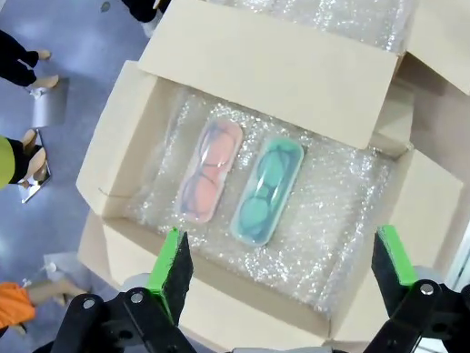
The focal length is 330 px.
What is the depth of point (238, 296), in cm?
38.5
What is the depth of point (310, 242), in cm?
45.8
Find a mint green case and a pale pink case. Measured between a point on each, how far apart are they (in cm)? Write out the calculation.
Mint green case: pixel (268, 189), depth ~ 46.4 cm
Pale pink case: pixel (211, 170), depth ~ 50.6 cm
Offset in the image plane ~ 9.2 cm
Depth offset = 50.6 - 46.4 = 4.2 cm
Distance = sqrt(offset in the image plane**2 + depth offset**2) = sqrt(9.2**2 + 4.2**2) = 10.1 cm
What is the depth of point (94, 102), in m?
1.629
